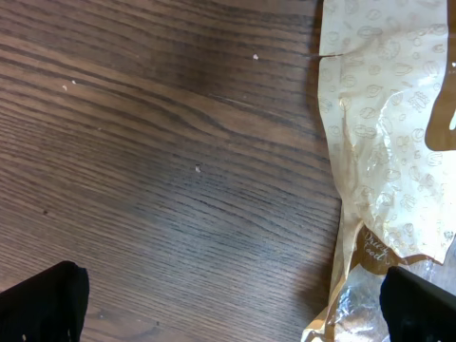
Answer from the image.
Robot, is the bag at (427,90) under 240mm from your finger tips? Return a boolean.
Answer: true
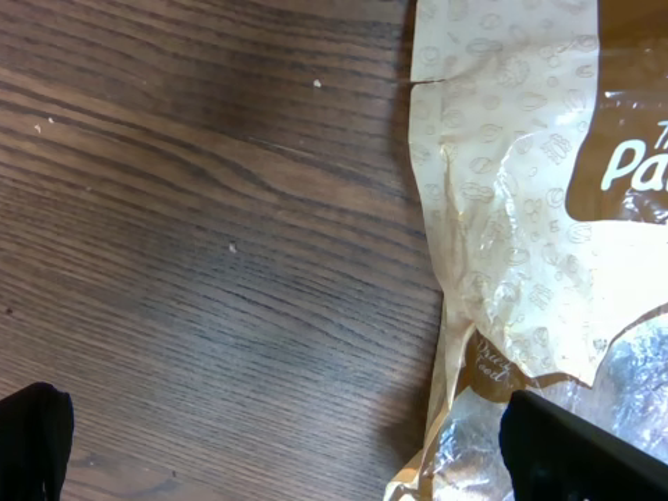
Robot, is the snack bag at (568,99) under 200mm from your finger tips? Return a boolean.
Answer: true
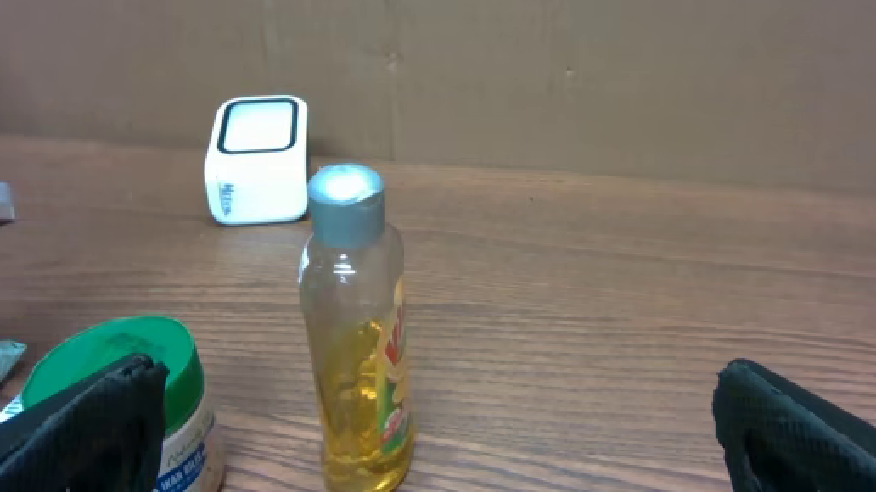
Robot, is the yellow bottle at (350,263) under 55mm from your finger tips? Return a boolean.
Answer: false
